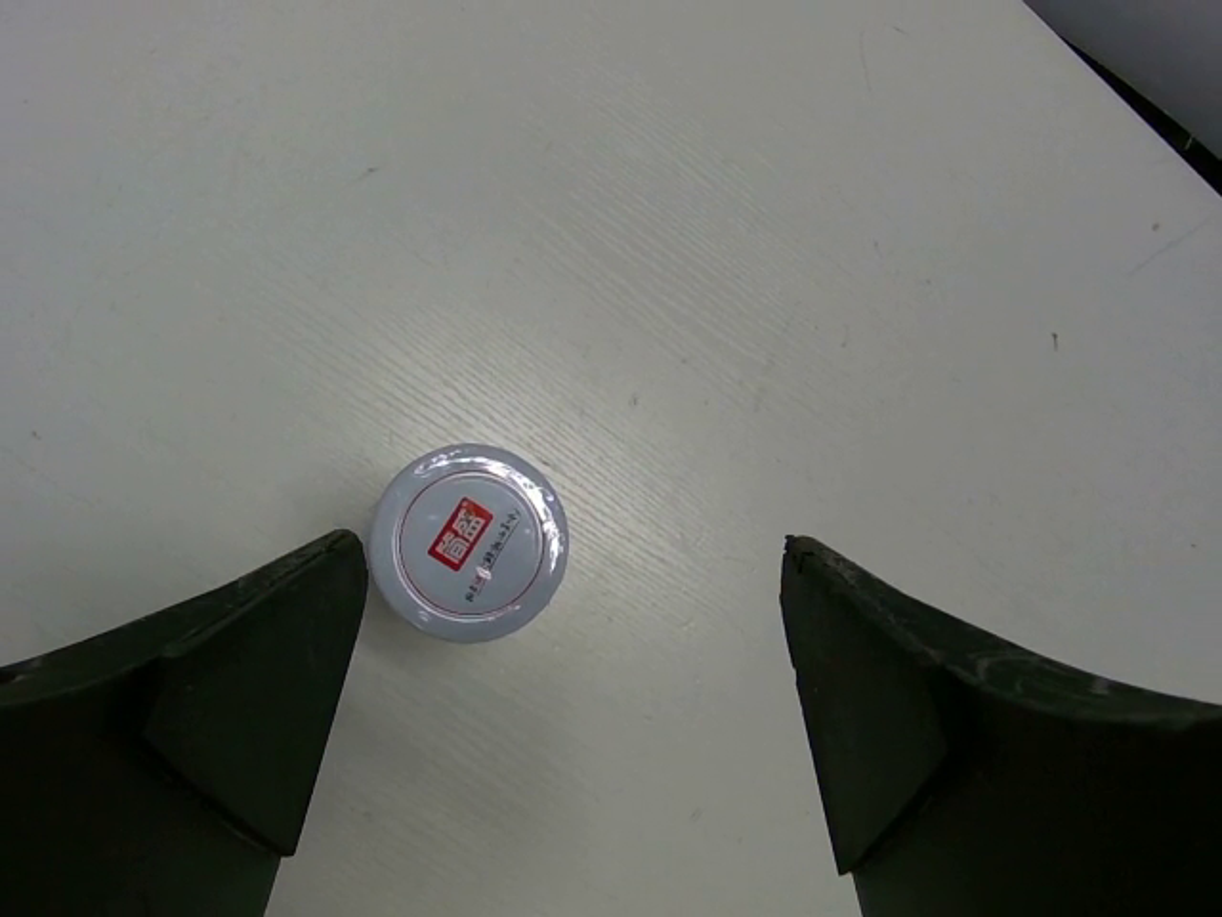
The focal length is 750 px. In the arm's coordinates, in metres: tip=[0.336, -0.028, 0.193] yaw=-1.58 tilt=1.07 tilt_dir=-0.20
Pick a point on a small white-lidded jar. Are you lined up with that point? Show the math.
Small white-lidded jar: pixel (468, 541)
Going straight down, the gripper lands at: (490, 561)
Error right in the picture ≈ -0.006 m
Error up in the picture ≈ 0.006 m
Picture right, in the arm's axes = (cos(yaw), sin(yaw)) = (cos(-1.58), sin(-1.58)) = (-0.009, -1.000)
Picture up, in the arm's axes = (-sin(yaw), cos(yaw)) = (1.000, -0.009)
Move = error right × picture right + error up × picture up = -0.006 × (-0.009, -1.000) + 0.006 × (1.000, -0.009) = (0.006, 0.006) m
Goal = tip + move = (0.336, -0.028) + (0.006, 0.006) = (0.342, -0.022) m
Distance to move = √(0.006² + 0.006²) = 0.008 m
Lined up (within 0.02 m)? 0.008 < 0.02, so yes
